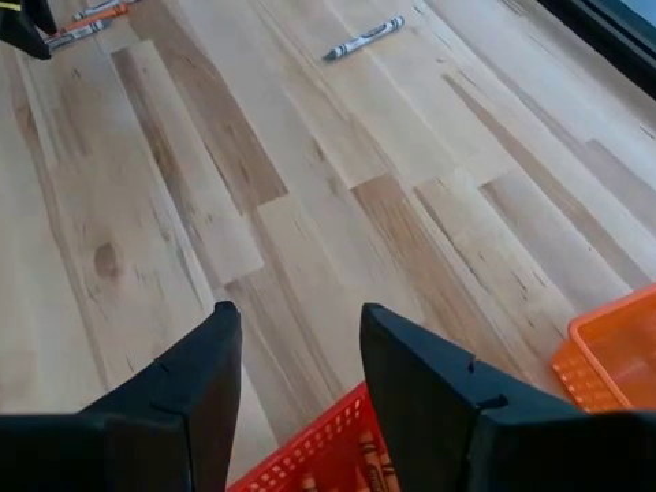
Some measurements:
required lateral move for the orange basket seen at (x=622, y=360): Right.
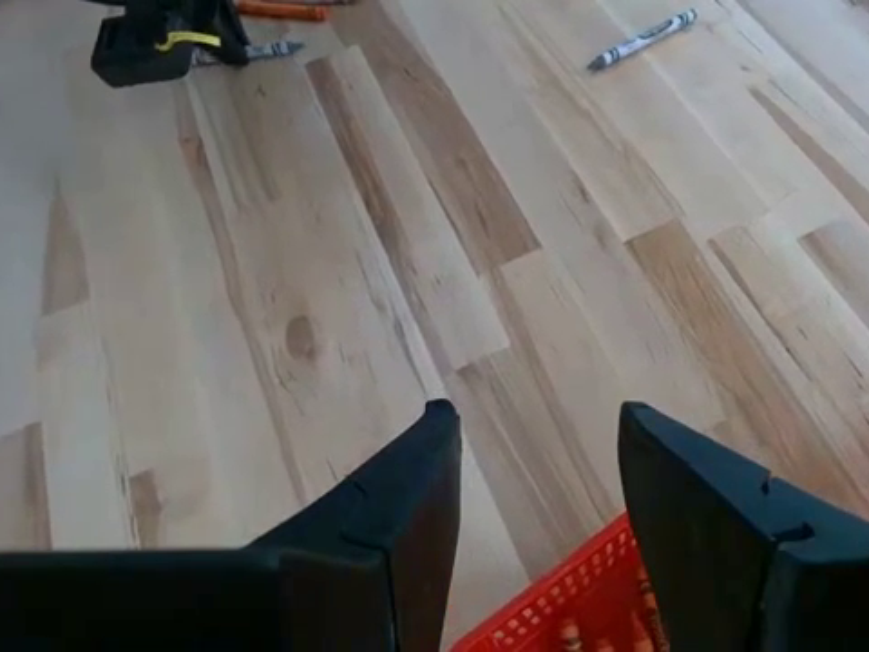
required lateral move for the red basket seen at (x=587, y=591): Right.
